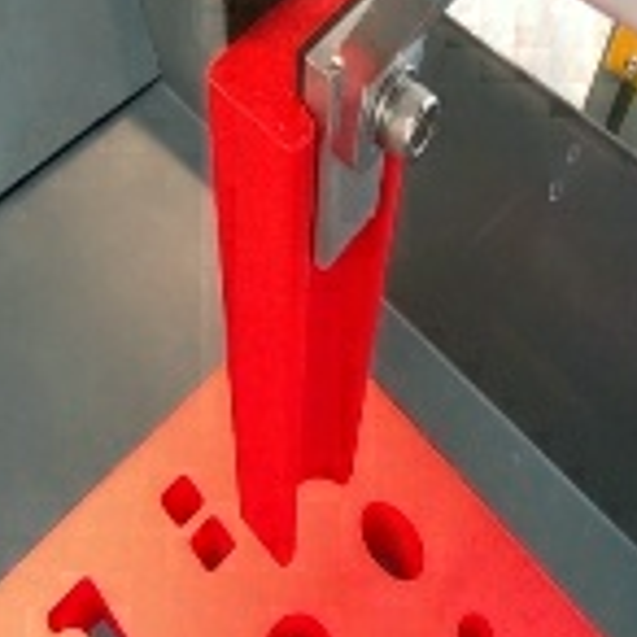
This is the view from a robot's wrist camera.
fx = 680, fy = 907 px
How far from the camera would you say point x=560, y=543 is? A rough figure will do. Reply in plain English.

Around 16 inches.

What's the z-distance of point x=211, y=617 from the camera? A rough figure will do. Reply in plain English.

It's roughly 13 inches from the lens.

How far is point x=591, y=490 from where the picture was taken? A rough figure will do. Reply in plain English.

Its depth is about 17 inches.

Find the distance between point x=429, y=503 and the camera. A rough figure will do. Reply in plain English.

Approximately 14 inches.

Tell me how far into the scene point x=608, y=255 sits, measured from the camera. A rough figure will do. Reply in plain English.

The camera is 15 inches from point x=608, y=255.

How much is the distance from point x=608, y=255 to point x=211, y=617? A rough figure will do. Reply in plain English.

Somewhere around 10 inches.

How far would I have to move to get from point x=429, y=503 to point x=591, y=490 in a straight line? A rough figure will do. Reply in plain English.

Best guess: 5 inches.

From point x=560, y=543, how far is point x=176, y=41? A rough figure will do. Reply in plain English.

Approximately 15 inches.

